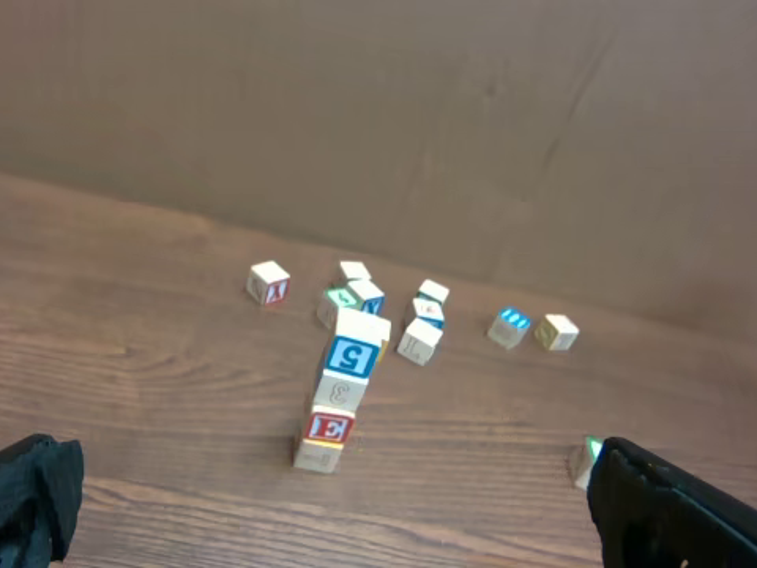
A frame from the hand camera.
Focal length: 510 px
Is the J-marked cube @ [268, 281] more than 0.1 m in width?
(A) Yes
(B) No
B
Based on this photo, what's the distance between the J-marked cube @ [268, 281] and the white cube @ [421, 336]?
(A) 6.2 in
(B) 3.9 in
A
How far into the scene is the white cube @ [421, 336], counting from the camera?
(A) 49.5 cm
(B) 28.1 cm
A
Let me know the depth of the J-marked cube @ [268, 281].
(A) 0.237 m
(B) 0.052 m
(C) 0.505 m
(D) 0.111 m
C
